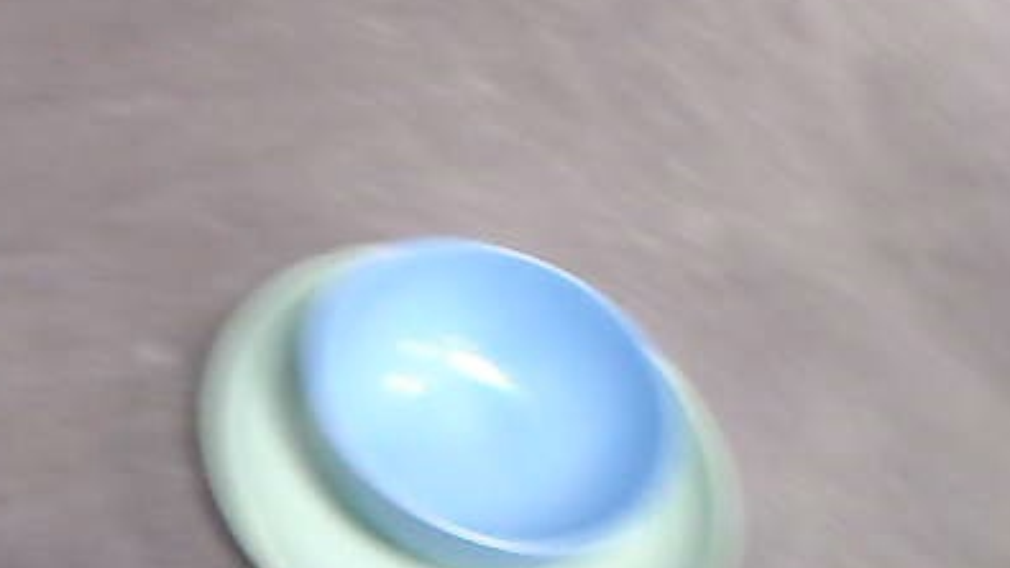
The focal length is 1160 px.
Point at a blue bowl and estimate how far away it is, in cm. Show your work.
Pixel: (497, 418)
Edges: (348, 271), (611, 533)
Size in pixels = √((611 - 348)² + (533 - 271)²) = 371 px
Real size ≈ 13.7 cm
Depth = focal length × real size / size in pixels = 1160 × 13.7 / 371 = 42.8 cm
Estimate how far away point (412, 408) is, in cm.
45.3
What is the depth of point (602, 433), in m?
0.462
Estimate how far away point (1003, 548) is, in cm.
53.2
